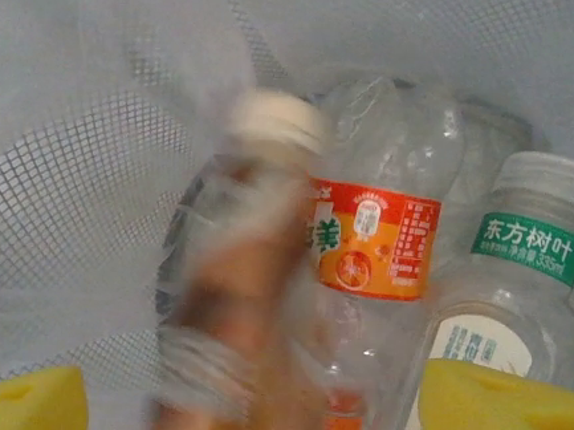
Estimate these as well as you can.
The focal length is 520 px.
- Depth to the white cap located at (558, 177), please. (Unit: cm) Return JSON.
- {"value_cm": 21}
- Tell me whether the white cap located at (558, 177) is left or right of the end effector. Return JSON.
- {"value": "right"}
